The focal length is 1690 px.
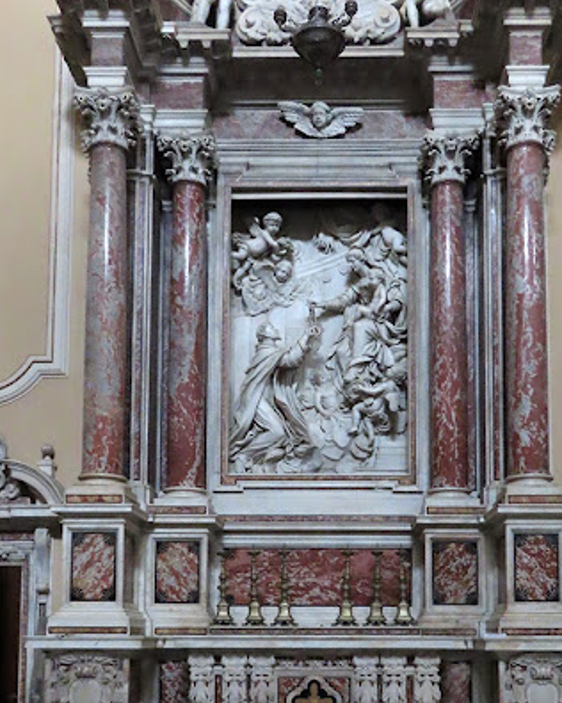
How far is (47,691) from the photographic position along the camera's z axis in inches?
397

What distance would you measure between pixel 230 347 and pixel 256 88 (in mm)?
1818

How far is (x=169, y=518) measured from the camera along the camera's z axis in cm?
1096

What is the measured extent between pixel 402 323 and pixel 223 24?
2386mm

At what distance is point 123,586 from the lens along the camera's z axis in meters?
10.3

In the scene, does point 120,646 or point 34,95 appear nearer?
point 120,646

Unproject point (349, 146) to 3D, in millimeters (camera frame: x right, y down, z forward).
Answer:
(476, -1422, 11700)

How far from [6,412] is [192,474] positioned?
146cm

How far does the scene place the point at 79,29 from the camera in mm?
11078

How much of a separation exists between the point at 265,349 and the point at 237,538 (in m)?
1.29

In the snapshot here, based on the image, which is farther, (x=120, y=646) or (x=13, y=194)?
(x=13, y=194)

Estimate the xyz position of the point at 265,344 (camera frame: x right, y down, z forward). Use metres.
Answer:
(-0.10, -0.05, 11.60)

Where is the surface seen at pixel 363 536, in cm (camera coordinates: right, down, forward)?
(55, 122, 1125)

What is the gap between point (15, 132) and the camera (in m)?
12.0

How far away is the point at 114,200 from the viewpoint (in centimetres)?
1088

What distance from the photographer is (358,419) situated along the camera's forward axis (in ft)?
37.9

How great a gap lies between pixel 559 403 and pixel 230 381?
88.8 inches

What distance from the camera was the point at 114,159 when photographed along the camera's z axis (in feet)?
35.8

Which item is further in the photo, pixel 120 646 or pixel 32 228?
pixel 32 228

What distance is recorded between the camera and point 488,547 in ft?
35.9

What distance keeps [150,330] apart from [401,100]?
238cm
